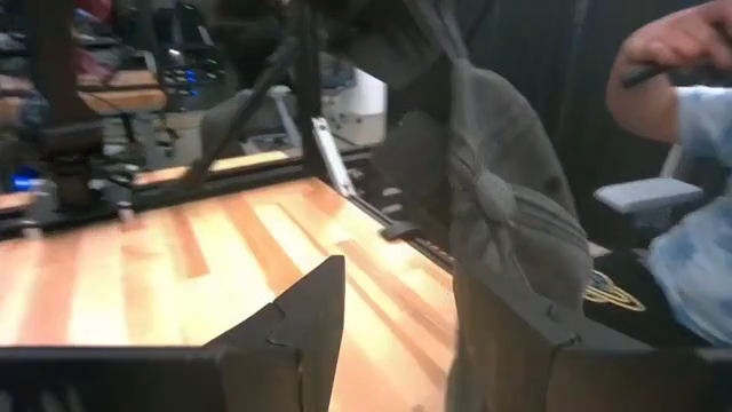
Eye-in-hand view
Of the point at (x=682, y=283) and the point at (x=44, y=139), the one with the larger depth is the point at (x=682, y=283).
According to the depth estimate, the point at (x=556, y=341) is 6.0 centimeters from the camera.
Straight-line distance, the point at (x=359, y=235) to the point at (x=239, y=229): 16.9 centimeters.
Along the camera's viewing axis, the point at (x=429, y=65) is 16.6 centimeters out.
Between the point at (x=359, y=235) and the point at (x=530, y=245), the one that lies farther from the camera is the point at (x=359, y=235).
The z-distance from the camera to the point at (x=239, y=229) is 51.7 centimeters.
